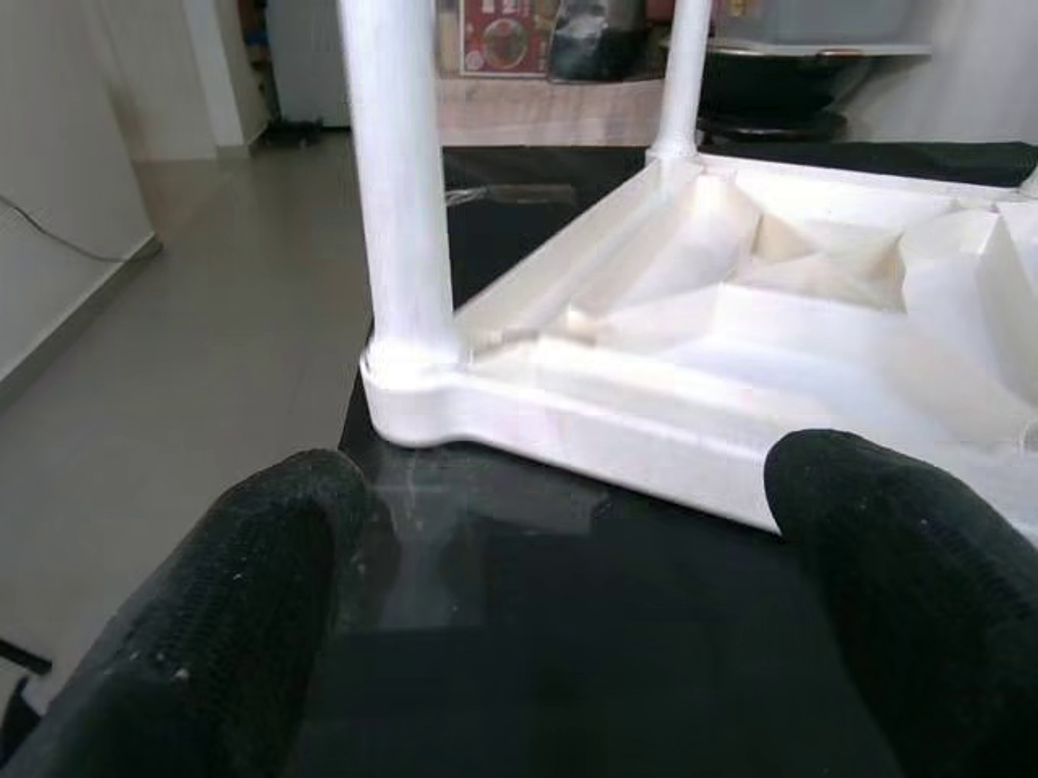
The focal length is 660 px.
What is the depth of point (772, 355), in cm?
35.0
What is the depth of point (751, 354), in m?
0.352
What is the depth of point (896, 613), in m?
0.071
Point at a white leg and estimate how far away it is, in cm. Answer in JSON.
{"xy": [391, 65], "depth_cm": 21.9}
